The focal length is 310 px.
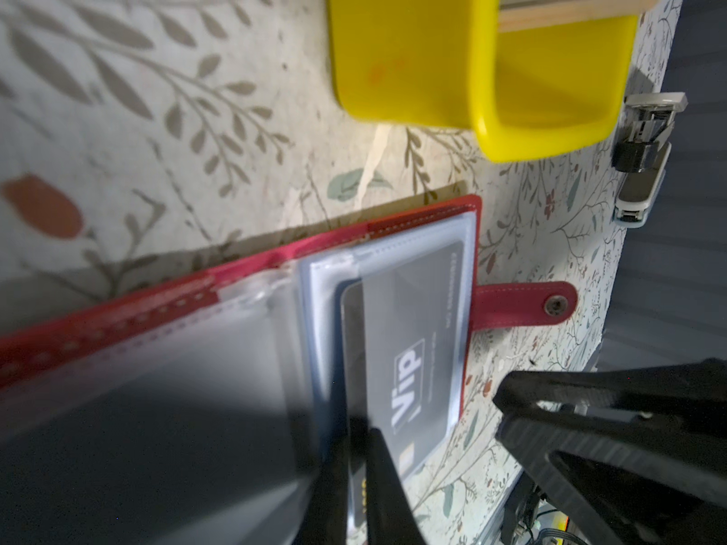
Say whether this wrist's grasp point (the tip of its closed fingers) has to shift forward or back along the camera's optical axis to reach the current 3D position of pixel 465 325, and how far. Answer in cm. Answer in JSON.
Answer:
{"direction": "forward", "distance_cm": 2.1}

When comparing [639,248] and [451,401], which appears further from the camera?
[639,248]

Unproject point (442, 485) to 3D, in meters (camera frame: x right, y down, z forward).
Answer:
(0.044, 0.112, 0.173)

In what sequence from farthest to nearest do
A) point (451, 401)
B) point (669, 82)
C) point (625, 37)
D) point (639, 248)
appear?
point (639, 248) → point (669, 82) → point (451, 401) → point (625, 37)

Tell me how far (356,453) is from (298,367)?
0.04m

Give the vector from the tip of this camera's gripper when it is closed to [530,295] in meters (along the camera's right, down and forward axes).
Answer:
(0.071, -0.042, 0.032)

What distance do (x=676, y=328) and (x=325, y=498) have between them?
0.65 meters

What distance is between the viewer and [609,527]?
93 millimetres

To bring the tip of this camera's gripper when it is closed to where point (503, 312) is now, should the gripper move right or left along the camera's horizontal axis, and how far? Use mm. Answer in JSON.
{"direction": "right", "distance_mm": 61}

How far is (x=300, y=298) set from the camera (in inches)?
2.65

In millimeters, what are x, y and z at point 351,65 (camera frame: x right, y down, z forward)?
(-3, -40, 64)

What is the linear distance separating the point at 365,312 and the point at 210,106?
5.3 centimetres

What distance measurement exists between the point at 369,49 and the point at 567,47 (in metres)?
0.08

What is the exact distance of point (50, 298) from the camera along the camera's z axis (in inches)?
1.77

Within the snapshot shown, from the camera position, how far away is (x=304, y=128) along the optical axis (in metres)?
0.07

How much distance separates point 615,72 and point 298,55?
94 mm

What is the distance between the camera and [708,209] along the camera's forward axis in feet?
1.44

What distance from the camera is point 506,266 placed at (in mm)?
170

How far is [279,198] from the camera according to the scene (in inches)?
2.68

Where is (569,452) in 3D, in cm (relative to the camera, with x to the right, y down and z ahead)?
(5.9, 4.8, 8.9)

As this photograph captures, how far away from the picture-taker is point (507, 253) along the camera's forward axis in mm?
167

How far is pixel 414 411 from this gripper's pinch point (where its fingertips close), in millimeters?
23

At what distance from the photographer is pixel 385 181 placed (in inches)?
3.57

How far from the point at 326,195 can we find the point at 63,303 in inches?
2.10

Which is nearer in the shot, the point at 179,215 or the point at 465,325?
the point at 179,215

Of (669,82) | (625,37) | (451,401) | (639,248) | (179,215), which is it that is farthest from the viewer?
(639,248)
